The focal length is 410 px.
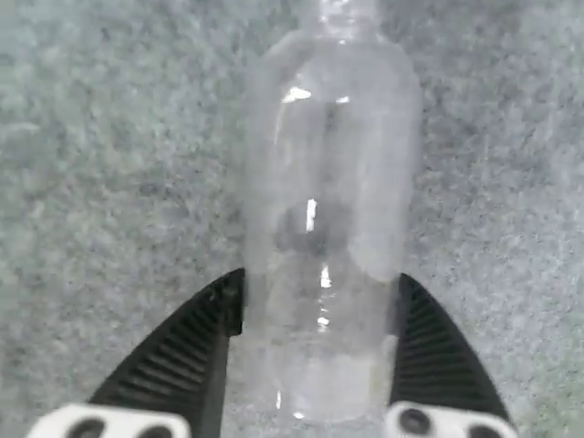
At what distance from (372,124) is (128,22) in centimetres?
7.2

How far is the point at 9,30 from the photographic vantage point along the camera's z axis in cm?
10.7

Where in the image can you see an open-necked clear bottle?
(328, 164)

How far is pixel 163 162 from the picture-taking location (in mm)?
122

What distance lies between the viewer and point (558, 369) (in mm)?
168

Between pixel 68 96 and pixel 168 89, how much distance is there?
27 millimetres

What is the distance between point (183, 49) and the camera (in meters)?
0.12

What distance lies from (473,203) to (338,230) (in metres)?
0.05

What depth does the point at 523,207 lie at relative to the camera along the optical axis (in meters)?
0.14

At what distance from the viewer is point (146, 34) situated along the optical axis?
11.2 cm

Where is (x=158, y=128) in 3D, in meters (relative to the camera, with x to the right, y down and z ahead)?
(-0.041, -0.027, 0.119)

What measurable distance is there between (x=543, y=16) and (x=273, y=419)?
163 mm

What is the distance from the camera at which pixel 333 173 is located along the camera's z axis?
0.12 meters

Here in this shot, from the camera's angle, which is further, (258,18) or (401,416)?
(258,18)

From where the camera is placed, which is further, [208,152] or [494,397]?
[208,152]

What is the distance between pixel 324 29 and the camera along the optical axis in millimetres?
111

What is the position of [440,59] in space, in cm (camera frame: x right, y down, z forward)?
(4.3, -4.9, 12.6)
